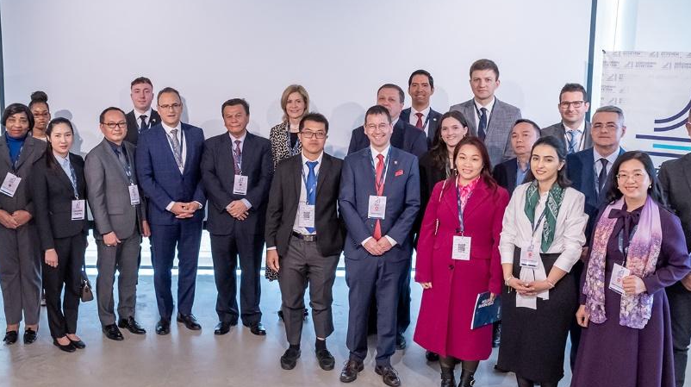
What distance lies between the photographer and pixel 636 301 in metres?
3.51

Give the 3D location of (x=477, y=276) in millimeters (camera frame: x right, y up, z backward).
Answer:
(683, -438, -3992)

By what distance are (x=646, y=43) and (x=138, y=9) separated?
14.2 feet

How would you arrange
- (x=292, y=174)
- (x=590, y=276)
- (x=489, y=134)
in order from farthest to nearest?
(x=489, y=134)
(x=292, y=174)
(x=590, y=276)

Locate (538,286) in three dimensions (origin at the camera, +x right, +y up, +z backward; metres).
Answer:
(0.92, -0.45, -3.70)

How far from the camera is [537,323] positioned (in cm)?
379

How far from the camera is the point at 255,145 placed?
5.03 metres

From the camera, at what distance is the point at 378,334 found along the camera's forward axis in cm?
452

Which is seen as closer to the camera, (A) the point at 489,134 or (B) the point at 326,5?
(A) the point at 489,134

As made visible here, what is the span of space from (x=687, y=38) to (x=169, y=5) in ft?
14.4

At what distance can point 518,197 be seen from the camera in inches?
151

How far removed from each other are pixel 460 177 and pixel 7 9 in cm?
446

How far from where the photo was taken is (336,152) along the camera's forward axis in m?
6.68

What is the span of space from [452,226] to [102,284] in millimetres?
2523

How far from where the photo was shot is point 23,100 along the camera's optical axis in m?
6.36

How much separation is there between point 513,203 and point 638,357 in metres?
0.91

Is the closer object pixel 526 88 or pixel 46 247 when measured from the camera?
pixel 46 247

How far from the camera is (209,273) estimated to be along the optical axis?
7.04 meters

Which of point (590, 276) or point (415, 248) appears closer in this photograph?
point (590, 276)

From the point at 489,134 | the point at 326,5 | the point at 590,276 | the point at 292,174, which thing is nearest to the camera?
the point at 590,276

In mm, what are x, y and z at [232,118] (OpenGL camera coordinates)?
(-763, 502, -4916)

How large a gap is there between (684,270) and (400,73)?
3.55 m

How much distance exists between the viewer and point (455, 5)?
6590mm
